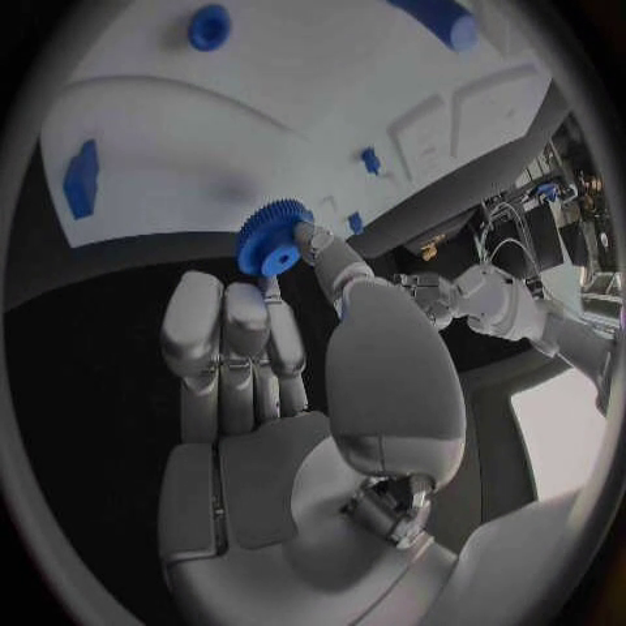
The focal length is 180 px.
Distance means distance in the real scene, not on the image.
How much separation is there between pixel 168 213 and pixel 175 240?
0.049 m

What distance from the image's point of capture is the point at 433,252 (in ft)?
4.948

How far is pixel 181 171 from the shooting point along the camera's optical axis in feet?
0.272

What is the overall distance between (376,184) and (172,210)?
21.4cm

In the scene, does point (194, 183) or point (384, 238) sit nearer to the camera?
point (194, 183)

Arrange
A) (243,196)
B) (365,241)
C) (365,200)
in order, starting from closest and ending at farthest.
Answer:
(243,196) → (365,200) → (365,241)

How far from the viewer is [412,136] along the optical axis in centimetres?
10.9

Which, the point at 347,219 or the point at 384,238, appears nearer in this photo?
the point at 347,219

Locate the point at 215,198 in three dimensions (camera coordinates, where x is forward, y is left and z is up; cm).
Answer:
(12.2, 7.6, 7.5)

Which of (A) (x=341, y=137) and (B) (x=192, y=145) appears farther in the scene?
(A) (x=341, y=137)

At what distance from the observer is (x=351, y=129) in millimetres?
104

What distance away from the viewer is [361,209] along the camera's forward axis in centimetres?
23.6

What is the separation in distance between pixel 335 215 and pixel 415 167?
0.383 feet

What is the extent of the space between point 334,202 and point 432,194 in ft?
0.806

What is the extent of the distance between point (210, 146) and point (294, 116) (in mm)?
53

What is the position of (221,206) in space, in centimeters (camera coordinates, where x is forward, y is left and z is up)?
(13.3, 7.6, 7.4)

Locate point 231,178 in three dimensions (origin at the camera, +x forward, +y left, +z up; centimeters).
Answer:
(11.0, 5.7, 8.1)

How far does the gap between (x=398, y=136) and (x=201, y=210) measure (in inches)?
6.91

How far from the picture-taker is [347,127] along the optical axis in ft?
0.329

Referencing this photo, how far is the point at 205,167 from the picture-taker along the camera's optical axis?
0.091 m

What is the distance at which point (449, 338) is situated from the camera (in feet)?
6.574

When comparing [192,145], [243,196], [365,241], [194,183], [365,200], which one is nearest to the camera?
[192,145]

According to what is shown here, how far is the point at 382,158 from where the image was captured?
0.465ft
